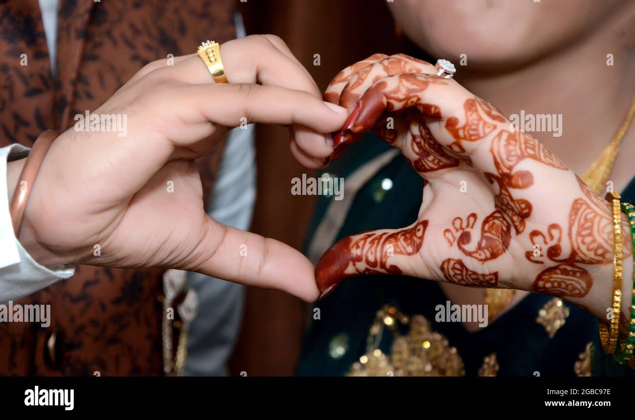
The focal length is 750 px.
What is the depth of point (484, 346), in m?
0.478
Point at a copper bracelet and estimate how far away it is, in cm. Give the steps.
Pixel: (29, 177)
Edges: (15, 235), (47, 130)
Span in pixels = √((47 - 15)² + (235 - 130)²) = 110 px
Physical span ≈ 5.2 cm
Depth = focal length · physical span / span in pixels = 750 · 5.2 / 110 = 35.5 cm
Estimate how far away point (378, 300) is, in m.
0.533
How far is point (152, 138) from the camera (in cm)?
34.6
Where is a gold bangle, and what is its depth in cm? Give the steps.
Pixel: (617, 275)
Edges: (611, 353), (617, 193)
Span in pixels = √((617 - 611)² + (353 - 193)²) = 160 px
Physical span ≈ 7.4 cm
Depth = focal length · physical span / span in pixels = 750 · 7.4 / 160 = 34.7 cm
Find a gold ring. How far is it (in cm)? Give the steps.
Pixel: (213, 60)
Edges: (205, 42), (222, 82)
Span in pixels = √((222 - 205)² + (82 - 42)²) = 43 px
Physical span ≈ 2.1 cm
Depth = focal length · physical span / span in pixels = 750 · 2.1 / 43 = 36.6 cm
